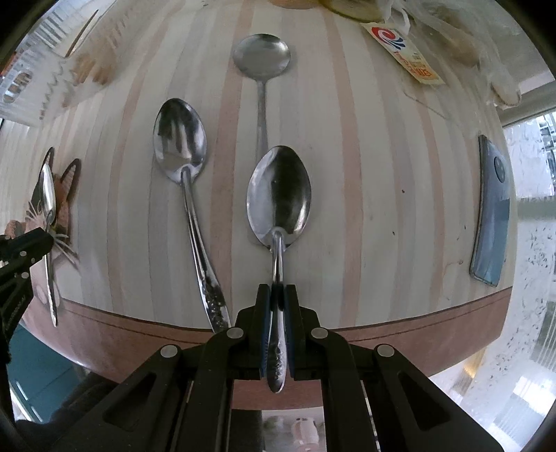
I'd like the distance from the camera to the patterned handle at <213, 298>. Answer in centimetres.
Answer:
Looks like 12.8 centimetres.
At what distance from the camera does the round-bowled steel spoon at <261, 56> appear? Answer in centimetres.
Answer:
12.2 centimetres from the camera.
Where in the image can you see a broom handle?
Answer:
The camera can't see the broom handle from here.
